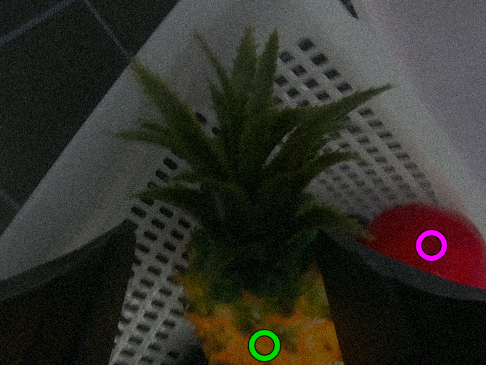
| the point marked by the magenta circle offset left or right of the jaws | Right 12 centimeters |
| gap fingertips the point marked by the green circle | 5 centimeters |
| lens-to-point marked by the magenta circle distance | 18 centimeters |
